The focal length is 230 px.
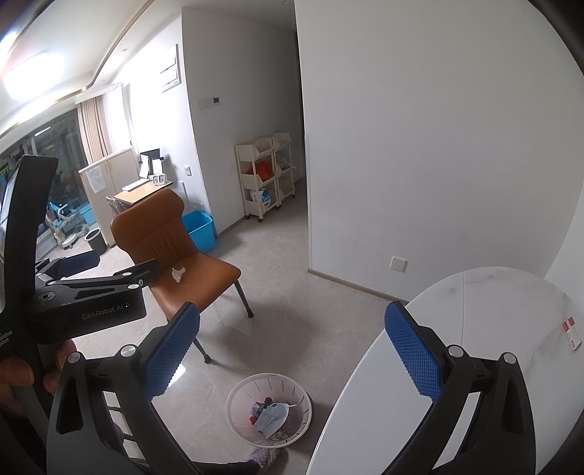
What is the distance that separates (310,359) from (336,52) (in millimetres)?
1661

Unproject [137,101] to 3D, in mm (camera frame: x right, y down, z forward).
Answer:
(-1865, -1648, 1808)

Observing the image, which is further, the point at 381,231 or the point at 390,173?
the point at 381,231

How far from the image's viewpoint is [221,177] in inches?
84.08

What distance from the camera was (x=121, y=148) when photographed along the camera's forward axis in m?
2.317

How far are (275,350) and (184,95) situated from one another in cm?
210.4

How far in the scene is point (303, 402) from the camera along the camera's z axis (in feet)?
1.983

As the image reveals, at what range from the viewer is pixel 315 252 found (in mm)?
1650

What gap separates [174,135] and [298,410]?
232.6 centimetres

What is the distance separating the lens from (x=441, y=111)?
73.3 cm

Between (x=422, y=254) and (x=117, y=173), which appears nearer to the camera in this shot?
(x=422, y=254)

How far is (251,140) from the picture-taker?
2.296 meters

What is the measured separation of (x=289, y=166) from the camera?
105.40 inches

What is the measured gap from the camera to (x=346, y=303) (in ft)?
4.979

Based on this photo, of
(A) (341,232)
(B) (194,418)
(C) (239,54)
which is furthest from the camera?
(C) (239,54)

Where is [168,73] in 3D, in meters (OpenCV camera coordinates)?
(-1.157, -1.524, 1.405)

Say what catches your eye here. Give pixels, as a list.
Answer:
- white marble table (492, 329)

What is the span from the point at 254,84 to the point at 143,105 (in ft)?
4.298
